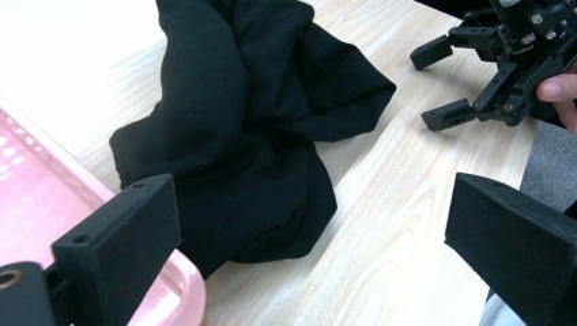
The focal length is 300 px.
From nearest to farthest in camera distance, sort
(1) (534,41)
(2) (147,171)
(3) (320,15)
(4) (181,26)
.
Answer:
(2) (147,171)
(4) (181,26)
(1) (534,41)
(3) (320,15)

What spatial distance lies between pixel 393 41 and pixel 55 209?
15.32 inches

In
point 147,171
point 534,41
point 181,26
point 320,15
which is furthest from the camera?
point 320,15

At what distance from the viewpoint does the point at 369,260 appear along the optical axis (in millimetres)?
210

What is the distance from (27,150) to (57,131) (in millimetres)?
26

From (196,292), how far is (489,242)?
0.10m

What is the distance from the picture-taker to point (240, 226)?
0.15 metres

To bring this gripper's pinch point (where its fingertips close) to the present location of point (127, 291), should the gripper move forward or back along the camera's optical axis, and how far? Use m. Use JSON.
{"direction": "back", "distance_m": 0.046}

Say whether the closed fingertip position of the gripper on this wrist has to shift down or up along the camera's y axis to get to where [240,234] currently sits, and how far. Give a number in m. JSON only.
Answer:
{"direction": "down", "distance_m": 0.030}

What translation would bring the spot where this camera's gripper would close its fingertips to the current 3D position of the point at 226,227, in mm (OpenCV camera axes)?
(-42, 26, 41)

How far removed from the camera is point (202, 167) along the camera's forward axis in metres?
0.16

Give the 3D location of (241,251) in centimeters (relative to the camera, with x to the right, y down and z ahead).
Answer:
(-2.6, 5.0, 16.6)

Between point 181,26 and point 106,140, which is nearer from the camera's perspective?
point 181,26

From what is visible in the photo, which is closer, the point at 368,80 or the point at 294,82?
the point at 294,82

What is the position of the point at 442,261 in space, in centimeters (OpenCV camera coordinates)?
(11.2, 7.2, 21.4)

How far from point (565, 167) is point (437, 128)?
1.36 meters

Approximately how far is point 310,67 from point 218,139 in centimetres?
11.6

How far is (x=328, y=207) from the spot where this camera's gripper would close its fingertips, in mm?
91

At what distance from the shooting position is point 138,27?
13.37 inches

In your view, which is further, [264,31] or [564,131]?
[564,131]

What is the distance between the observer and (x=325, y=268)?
204 millimetres

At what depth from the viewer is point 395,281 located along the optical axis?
0.20 metres

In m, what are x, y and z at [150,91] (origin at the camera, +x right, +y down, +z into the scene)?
(-0.133, -0.069, 0.284)

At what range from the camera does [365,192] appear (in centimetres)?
24.2

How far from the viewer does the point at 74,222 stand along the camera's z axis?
203mm

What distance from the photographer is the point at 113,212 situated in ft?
0.23

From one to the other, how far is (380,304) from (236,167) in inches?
5.12
